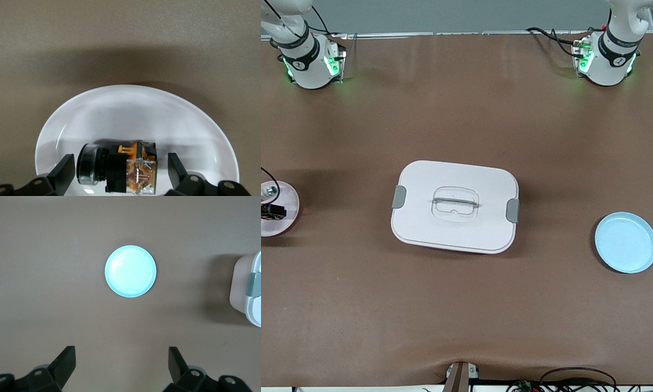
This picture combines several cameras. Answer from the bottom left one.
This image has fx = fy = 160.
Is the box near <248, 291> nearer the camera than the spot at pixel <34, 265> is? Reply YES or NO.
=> YES
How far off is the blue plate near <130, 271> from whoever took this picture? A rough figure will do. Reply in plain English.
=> It's about 58 centimeters away.
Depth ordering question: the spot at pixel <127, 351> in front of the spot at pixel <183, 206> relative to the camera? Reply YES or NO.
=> NO
